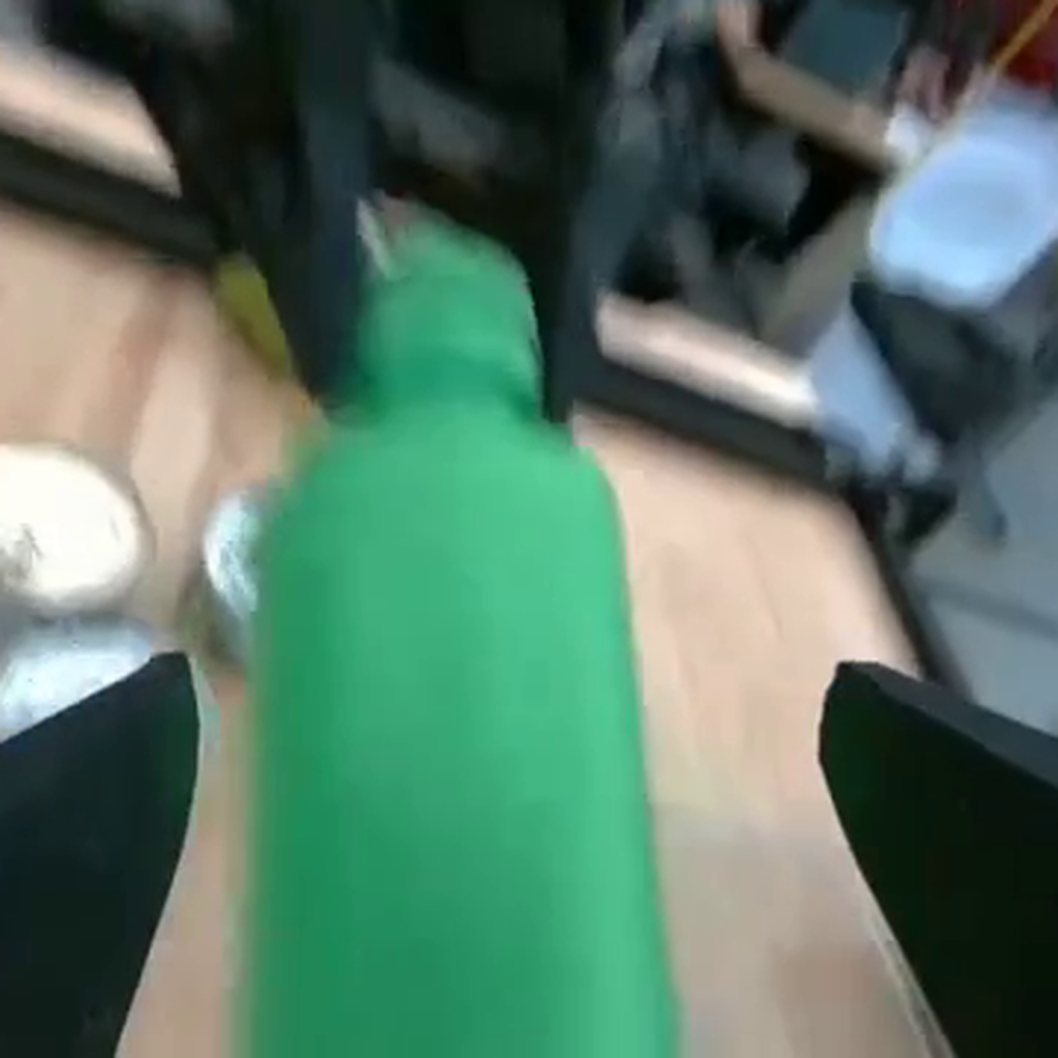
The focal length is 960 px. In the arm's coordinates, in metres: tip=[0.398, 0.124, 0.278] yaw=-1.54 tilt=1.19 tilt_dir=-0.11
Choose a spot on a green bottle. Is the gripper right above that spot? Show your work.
Green bottle: pixel (456, 915)
Going straight down, the gripper lands at: (413, 825)
Offset right in the picture ≈ 0.007 m
Offset up in the picture ≈ -0.010 m
Picture right, in the arm's axes = (cos(yaw), sin(yaw)) = (cos(-1.54), sin(-1.54)) = (0.031, -1.000)
Picture up, in the arm's axes = (-sin(yaw), cos(yaw)) = (1.000, 0.031)
Move = offset right * picture right + offset up * picture up = 0.007 * (0.031, -1.000) + (-0.010) * (1.000, 0.031) = (-0.010, -0.007) m
Goal = tip + move = (0.398, 0.124) + (-0.010, -0.007) = (0.388, 0.117) m
Distance to move = sqrt((-0.010)^2 + (-0.007)^2) = 0.012 m
Lined up (within 0.02 m)? 0.012 < 0.02, so yes
